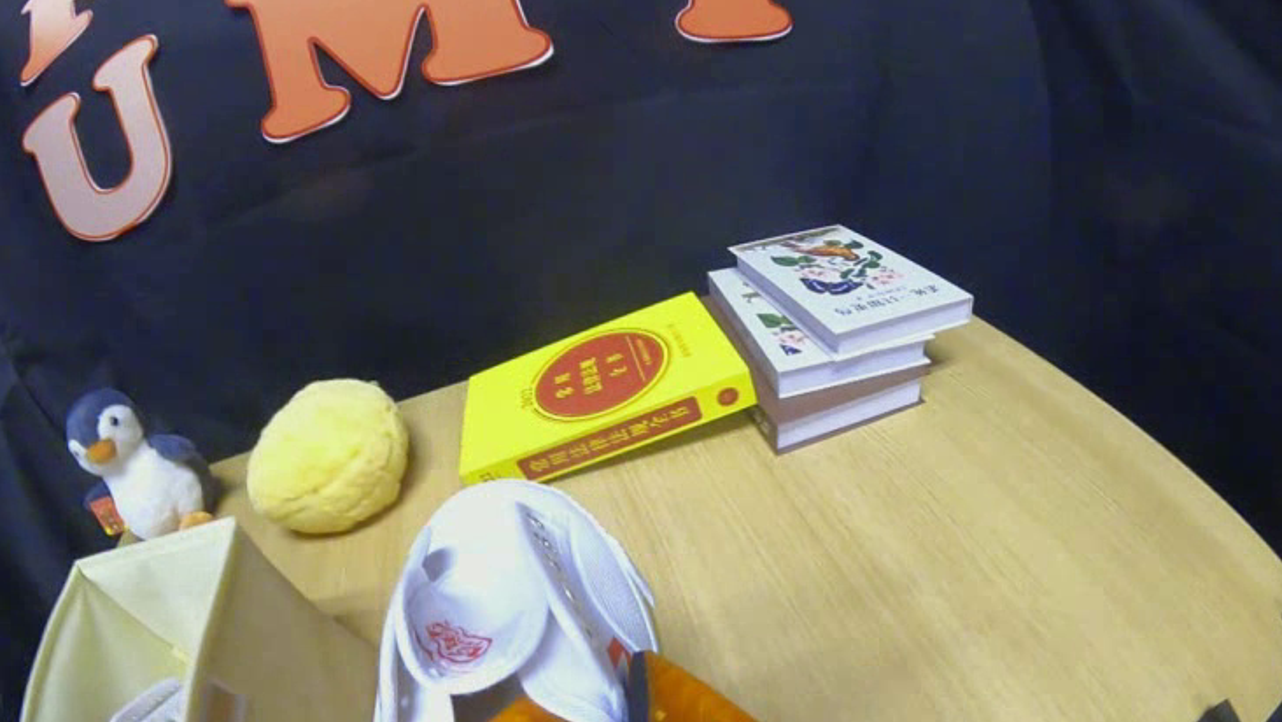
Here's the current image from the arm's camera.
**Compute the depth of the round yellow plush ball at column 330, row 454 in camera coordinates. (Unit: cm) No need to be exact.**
45

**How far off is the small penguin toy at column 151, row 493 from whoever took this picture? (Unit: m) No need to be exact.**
0.48

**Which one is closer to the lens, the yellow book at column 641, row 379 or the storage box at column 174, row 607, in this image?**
storage box

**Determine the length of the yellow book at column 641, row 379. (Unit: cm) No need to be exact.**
26

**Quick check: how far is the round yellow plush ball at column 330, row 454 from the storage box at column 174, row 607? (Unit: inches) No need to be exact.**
8

